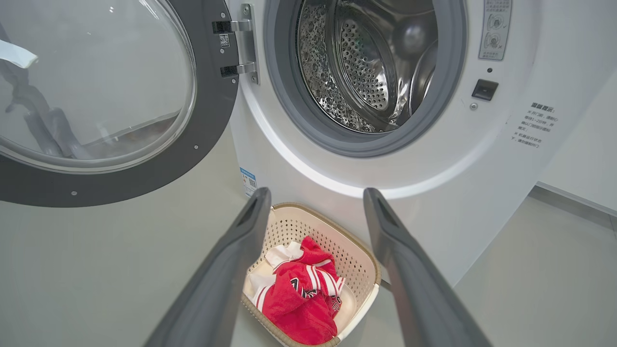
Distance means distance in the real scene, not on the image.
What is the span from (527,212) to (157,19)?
1.112 meters

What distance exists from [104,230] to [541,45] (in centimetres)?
97.7

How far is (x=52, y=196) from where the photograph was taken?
33.5 cm

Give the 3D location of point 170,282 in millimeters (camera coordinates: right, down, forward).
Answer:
(-331, 219, 557)

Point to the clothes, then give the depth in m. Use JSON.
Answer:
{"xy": [299, 299], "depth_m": 0.423}

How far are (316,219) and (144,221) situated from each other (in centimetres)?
54.1

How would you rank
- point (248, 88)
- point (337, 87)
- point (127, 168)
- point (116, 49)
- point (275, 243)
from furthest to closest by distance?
1. point (337, 87)
2. point (275, 243)
3. point (248, 88)
4. point (127, 168)
5. point (116, 49)

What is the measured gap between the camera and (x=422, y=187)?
0.367 meters

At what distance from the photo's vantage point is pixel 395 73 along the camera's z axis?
0.669 m

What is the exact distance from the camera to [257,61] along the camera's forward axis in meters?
0.453

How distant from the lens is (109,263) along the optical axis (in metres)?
0.585

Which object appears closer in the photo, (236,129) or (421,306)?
(421,306)

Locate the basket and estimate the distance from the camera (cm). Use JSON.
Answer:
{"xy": [299, 226], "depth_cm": 57.9}

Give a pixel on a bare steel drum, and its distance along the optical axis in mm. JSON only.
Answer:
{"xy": [366, 72], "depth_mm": 706}

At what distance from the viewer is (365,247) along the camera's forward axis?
46.9 cm

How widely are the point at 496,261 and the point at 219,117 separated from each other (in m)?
0.792

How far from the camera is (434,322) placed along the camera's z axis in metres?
0.058

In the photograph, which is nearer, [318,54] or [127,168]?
[127,168]

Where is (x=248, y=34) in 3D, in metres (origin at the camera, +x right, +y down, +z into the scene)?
(-0.113, -0.294, 0.433)

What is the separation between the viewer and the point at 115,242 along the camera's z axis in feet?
2.087
